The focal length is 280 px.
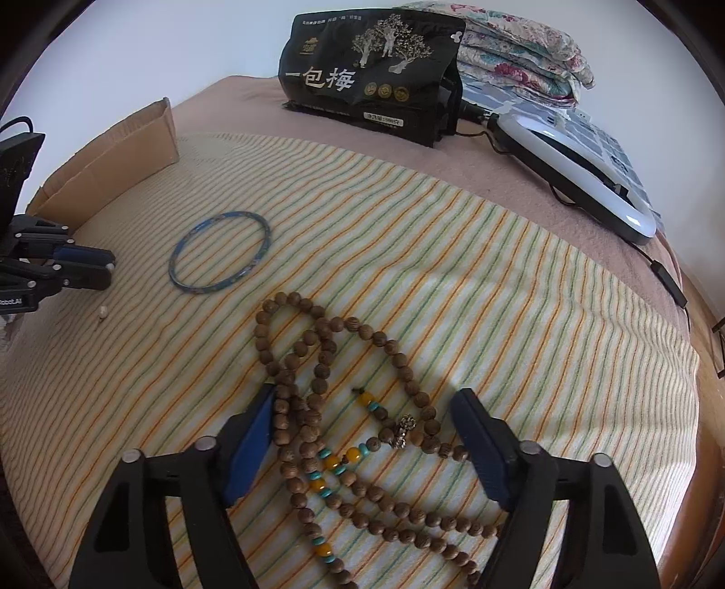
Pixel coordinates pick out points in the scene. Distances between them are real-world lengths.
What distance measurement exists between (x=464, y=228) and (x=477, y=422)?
0.124 meters

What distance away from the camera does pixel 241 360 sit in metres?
0.117

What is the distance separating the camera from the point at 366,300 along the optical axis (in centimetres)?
13.3

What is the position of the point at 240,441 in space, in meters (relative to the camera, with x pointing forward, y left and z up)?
(0.071, 0.037, -0.038)

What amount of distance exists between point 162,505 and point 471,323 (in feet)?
0.475

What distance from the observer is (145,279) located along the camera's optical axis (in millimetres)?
141

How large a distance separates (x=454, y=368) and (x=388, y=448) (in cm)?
4.5

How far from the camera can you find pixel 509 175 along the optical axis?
21.9 centimetres

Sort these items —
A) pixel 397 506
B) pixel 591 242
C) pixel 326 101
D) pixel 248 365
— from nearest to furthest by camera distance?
pixel 397 506 → pixel 248 365 → pixel 591 242 → pixel 326 101

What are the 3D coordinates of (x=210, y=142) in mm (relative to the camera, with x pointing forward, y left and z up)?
(244, 182, 203)

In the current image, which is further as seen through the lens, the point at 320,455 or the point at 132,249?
the point at 132,249

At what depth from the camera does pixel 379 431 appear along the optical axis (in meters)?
0.103

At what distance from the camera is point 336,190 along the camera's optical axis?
0.595 ft

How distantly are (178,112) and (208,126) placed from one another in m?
0.226

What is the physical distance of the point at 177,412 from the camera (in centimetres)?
10.3

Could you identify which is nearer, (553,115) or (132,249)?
(132,249)

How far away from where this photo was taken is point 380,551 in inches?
3.10
